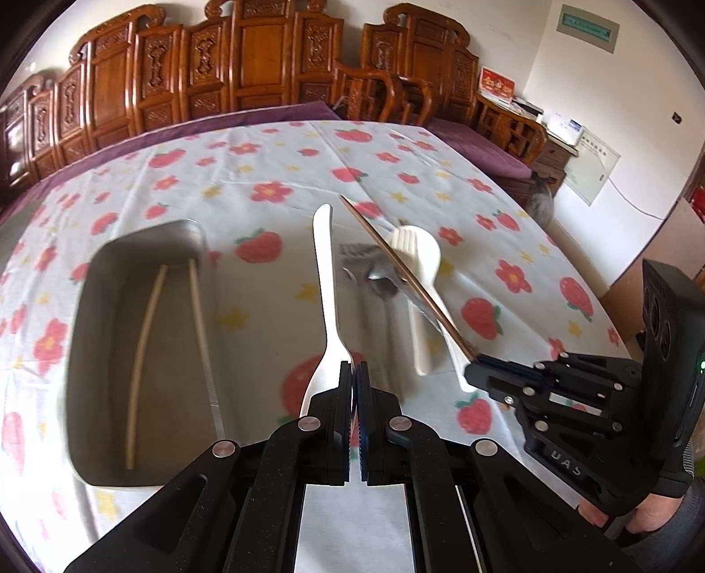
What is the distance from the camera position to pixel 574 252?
1313 mm

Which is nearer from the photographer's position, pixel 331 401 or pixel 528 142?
pixel 331 401

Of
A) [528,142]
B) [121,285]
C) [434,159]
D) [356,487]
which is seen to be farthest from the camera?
[528,142]

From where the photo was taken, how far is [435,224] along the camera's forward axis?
0.348 m

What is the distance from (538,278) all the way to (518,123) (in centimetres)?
118.4

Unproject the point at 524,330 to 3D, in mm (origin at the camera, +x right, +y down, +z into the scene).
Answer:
(190, 46, 258)

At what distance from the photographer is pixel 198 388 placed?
17.3 cm

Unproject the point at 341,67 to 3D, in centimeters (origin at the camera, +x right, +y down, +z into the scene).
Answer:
(-4.9, -93.4, 88.9)

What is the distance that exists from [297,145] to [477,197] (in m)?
0.336

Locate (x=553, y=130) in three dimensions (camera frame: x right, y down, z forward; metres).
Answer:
(1.276, -1.024, 1.188)

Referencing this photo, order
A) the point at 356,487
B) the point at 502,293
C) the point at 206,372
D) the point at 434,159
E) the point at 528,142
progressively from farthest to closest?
the point at 528,142 > the point at 434,159 > the point at 502,293 > the point at 206,372 > the point at 356,487

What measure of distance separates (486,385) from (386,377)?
7.9cm

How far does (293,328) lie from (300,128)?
18.90 inches

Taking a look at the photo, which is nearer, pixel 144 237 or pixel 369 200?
pixel 144 237

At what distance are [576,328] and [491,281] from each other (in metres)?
0.151

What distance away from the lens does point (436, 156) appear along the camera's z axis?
52.1 cm

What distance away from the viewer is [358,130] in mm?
548

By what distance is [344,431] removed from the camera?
0.247 ft

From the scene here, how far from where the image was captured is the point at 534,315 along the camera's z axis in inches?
10.82

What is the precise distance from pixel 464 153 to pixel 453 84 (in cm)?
71.0

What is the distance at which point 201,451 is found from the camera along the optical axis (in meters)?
0.144

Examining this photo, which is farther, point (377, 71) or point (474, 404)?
point (377, 71)

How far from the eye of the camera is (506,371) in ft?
0.495
